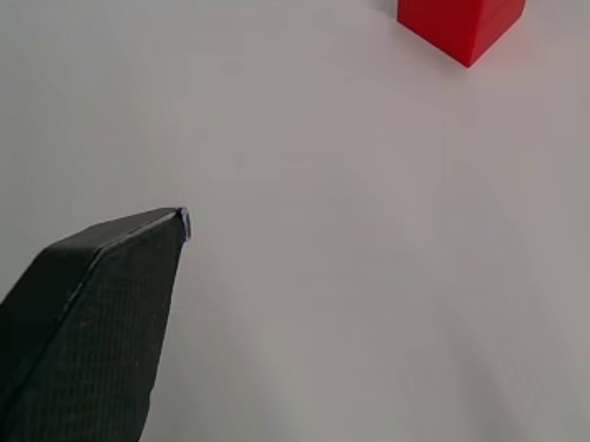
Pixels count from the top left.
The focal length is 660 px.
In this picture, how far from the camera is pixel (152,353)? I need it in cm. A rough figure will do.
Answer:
9cm or so.
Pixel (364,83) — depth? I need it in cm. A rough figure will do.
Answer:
21cm from the camera.
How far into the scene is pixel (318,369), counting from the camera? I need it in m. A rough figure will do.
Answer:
The depth is 0.17m.
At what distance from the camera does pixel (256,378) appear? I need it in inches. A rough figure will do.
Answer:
Around 7in.
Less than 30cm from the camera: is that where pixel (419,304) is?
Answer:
yes
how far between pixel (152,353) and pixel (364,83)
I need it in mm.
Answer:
It's about 143mm.
